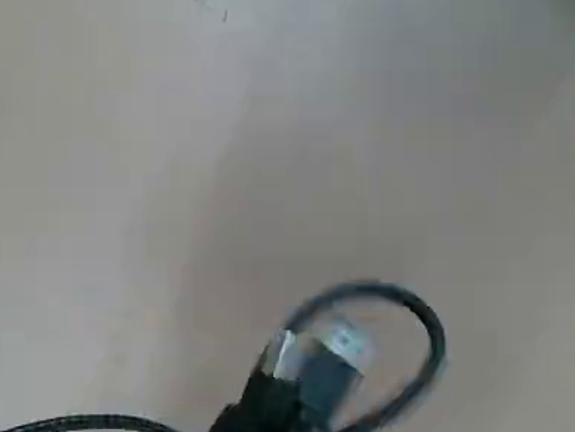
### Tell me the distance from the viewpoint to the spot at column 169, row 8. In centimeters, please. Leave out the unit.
35.3

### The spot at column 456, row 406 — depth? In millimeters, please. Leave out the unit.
392

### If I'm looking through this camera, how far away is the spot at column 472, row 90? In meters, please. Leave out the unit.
0.364

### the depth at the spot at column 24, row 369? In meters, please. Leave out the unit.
0.382

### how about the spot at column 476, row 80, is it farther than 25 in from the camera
No

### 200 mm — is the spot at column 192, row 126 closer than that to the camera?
No

